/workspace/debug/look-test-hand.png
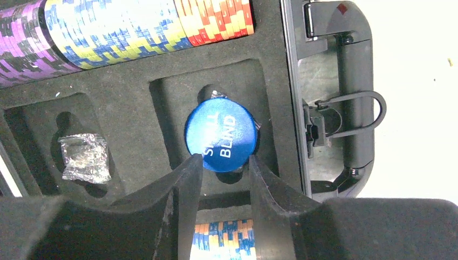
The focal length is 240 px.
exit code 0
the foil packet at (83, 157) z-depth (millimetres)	178
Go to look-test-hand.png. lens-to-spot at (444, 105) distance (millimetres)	174
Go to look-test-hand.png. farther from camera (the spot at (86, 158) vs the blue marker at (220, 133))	spot at (86, 158)
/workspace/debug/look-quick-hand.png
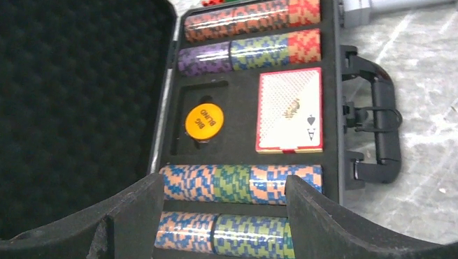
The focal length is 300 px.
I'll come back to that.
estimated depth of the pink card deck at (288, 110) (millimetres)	313
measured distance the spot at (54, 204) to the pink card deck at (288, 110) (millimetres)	240
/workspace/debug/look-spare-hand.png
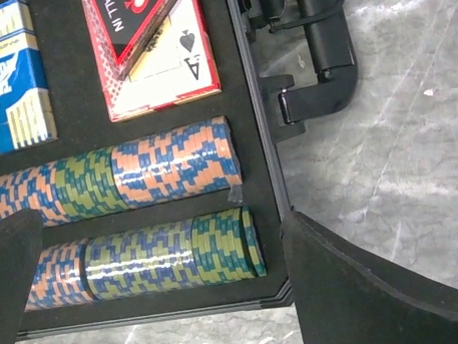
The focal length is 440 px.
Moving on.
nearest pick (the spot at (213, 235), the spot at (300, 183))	spot at (213, 235)
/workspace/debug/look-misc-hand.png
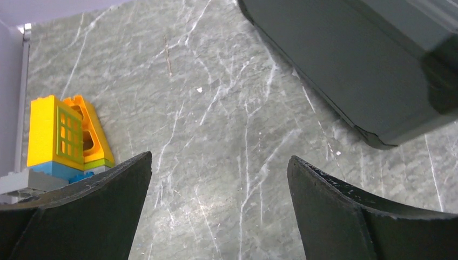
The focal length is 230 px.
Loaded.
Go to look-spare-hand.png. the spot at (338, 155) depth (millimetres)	285
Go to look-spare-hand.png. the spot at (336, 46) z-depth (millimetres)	260
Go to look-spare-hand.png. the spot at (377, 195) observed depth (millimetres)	282
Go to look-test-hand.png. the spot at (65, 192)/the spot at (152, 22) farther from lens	spot at (65, 192)
